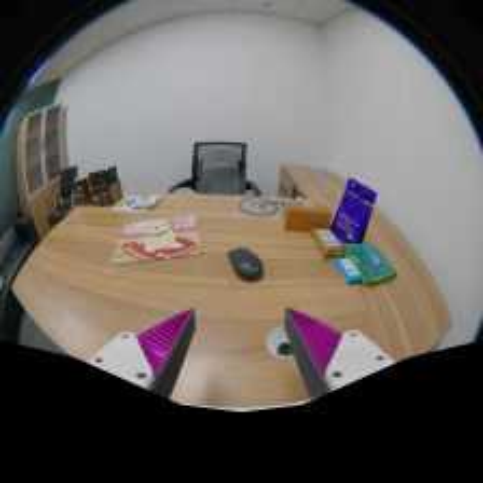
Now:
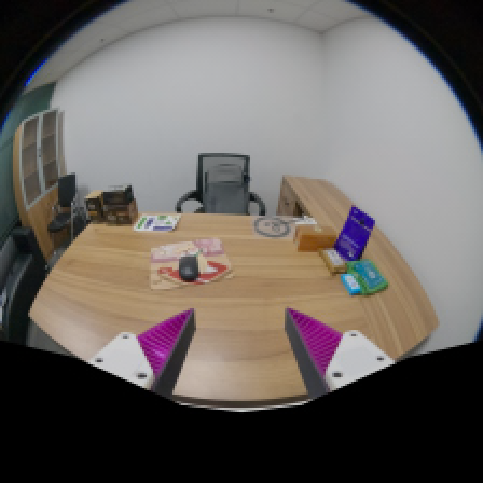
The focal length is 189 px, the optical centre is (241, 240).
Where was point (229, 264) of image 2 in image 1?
[199, 240]
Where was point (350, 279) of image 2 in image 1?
[348, 263]
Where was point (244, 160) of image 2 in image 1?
[241, 148]
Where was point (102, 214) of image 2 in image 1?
[88, 195]
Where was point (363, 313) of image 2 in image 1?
[364, 307]
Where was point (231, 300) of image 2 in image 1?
[191, 279]
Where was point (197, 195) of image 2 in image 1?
[192, 183]
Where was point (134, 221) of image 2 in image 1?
[117, 201]
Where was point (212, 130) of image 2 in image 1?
[210, 120]
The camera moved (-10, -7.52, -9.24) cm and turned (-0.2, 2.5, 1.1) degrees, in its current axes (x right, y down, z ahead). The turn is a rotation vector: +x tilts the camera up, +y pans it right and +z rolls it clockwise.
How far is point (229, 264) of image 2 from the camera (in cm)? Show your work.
Match in image 1: (199, 240)
Lens distortion: small
Corrected for the turn = (199, 240) rotated by (0.2, -2.5, -1.1) degrees = (190, 240)
Shift in x = 190 - 229 = -39 px
Pixels from centre = 190 - 241 = -51 px
Depth = (focal length * move right - pixels from centre * move ahead) / shift = (189 * (-10) - (-51) * (-9.24)) / (-39) = (-1890 - 471.24) / (-39) = -2361.24 / (-39) = 60.5 cm
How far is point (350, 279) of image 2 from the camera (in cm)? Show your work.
Match in image 1: (348, 263)
Lens distortion: too large to triangulate
Depth: about 54.6 cm
